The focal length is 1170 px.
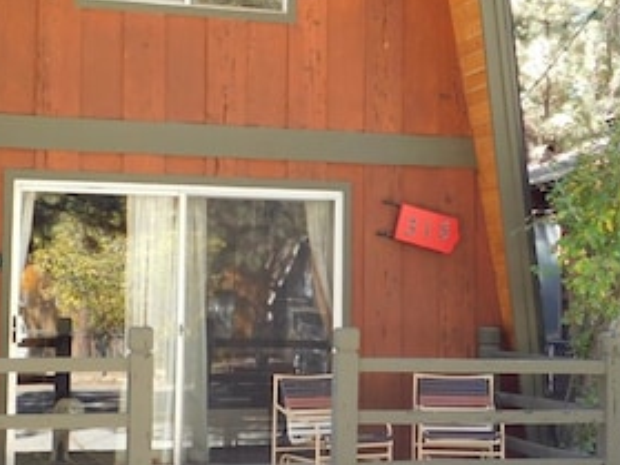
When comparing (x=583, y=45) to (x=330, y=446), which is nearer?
(x=330, y=446)

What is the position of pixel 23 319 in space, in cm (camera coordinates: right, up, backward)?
(-166, -50, -672)

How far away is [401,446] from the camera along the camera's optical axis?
7.49 meters

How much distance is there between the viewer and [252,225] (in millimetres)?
7180

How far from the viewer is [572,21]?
17313mm

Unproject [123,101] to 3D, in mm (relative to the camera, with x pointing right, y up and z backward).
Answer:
(-1120, 786, -6956)

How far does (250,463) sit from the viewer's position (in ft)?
23.4

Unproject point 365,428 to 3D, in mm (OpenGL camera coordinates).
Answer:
(343, -1211, -7273)

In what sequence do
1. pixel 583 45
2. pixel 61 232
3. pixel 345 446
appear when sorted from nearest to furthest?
1. pixel 345 446
2. pixel 61 232
3. pixel 583 45

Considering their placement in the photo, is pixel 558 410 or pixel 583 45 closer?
pixel 558 410

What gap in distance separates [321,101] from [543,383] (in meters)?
2.34

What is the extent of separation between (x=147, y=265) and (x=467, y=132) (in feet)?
7.55

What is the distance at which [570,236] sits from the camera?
7434 mm

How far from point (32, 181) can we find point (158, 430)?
1.65 meters

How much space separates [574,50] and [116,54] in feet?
39.3

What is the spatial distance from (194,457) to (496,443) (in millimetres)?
1786

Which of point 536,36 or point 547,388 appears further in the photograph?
point 536,36

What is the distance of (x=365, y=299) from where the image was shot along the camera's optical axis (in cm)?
740

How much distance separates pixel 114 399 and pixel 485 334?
239 cm

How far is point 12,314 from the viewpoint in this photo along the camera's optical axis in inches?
263

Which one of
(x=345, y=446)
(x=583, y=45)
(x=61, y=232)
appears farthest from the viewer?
(x=583, y=45)

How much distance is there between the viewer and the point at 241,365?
7.08 m

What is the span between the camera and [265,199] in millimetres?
7232
